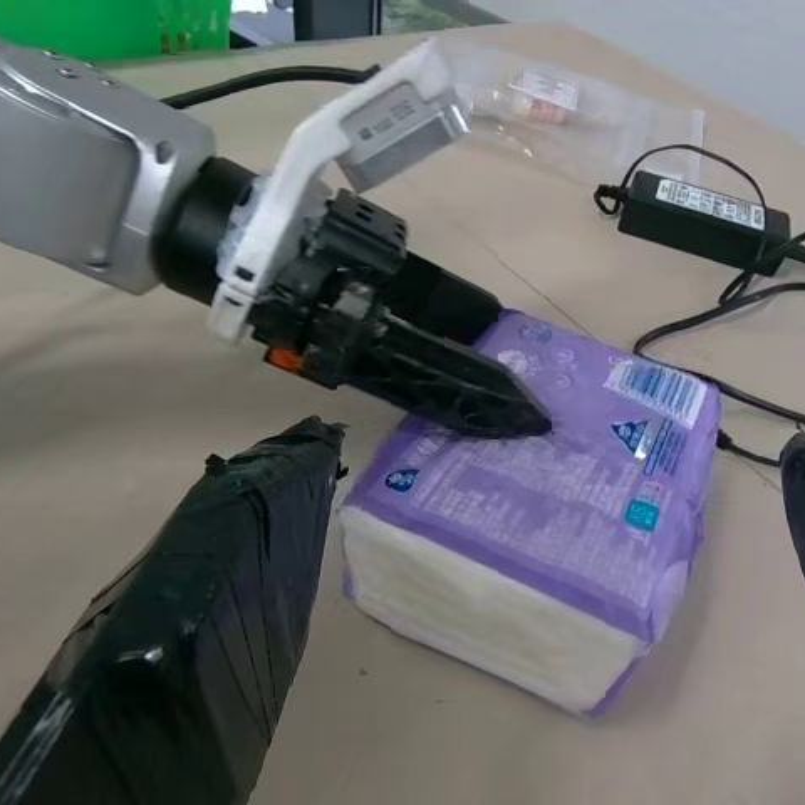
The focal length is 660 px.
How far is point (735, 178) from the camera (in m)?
0.49
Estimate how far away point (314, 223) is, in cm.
19.7
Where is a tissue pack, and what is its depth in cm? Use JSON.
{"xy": [534, 557], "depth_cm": 18.1}
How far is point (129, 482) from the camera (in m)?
0.23
